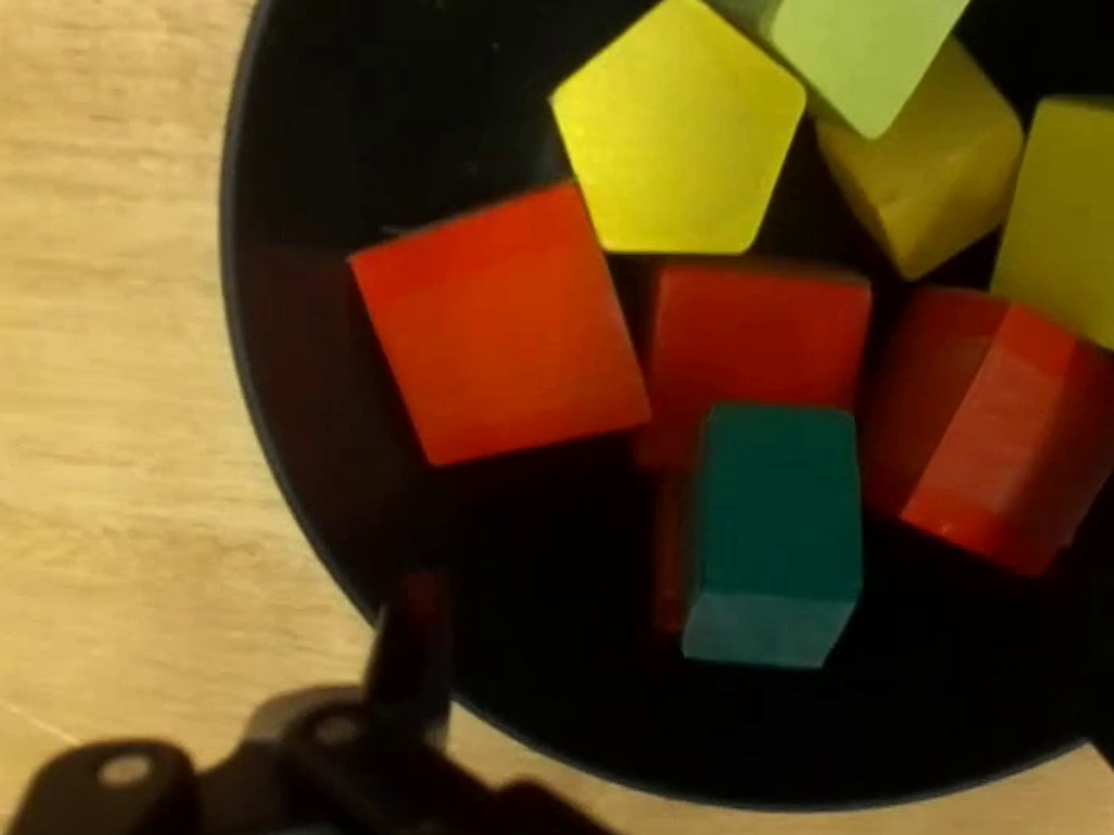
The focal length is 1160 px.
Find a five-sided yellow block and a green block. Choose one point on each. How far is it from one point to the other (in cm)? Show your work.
Five-sided yellow block: pixel (679, 132), depth ≈ 17.9 cm
Green block: pixel (772, 511), depth ≈ 17.8 cm
Offset in the image plane ≈ 6.0 cm
Depth offset = 17.9 - 17.8 = 0.1 cm
Distance = √(offset in the image plane² + depth offset²) = √(6.0² + 0.1²) = 6.0 cm
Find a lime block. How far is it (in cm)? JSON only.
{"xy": [875, 19], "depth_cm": 17.4}
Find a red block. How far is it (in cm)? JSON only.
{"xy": [760, 336], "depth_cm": 19.7}
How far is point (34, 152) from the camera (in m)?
0.225
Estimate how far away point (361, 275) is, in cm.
19.0
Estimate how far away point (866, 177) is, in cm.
19.9
